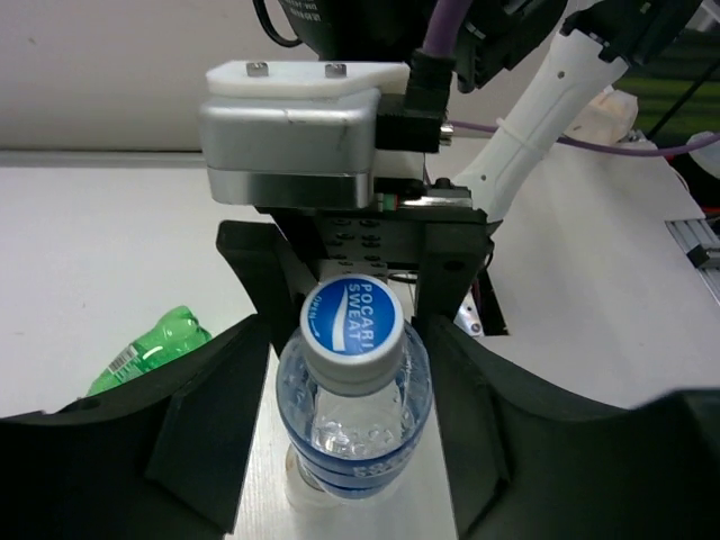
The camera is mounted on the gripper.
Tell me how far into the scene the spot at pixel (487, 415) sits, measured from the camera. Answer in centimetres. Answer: Approx. 7.8 centimetres.
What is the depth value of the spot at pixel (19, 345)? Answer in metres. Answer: Approx. 0.502 metres.
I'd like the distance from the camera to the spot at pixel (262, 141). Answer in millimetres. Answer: Approx. 101 millimetres.
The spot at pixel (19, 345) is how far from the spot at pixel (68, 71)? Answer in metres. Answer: Approx. 0.393 metres.
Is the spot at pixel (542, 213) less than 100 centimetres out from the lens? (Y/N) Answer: Y.
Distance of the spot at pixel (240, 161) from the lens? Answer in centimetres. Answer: Approx. 10.5 centimetres.
